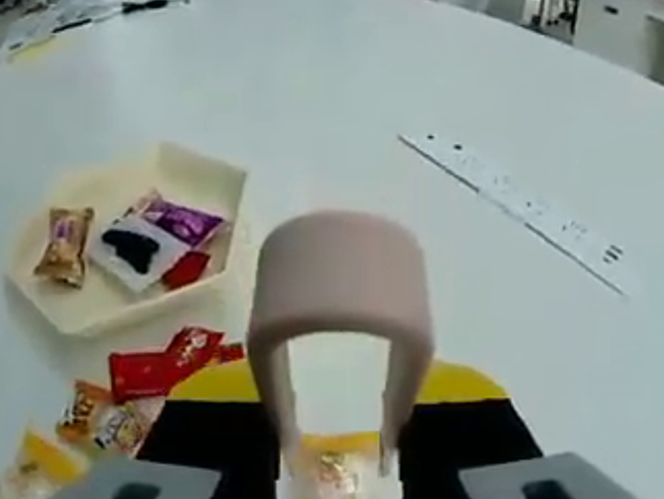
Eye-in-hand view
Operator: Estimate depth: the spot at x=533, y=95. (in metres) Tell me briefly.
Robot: The spot at x=533, y=95 sits about 0.562 m away.
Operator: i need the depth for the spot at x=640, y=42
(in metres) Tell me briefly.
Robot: Somewhere near 1.569 m.
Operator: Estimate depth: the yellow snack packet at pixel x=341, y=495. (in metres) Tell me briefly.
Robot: The yellow snack packet at pixel x=341, y=495 sits about 0.195 m away.
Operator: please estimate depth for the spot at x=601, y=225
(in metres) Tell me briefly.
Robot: Roughly 0.349 m.
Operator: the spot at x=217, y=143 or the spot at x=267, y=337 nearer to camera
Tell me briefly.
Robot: Looks like the spot at x=267, y=337.
